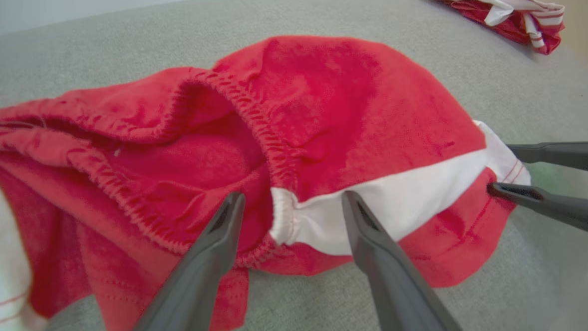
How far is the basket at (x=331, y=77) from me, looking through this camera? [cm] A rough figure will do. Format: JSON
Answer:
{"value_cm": null}
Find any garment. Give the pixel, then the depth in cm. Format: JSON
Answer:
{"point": [342, 89], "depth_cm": 12}
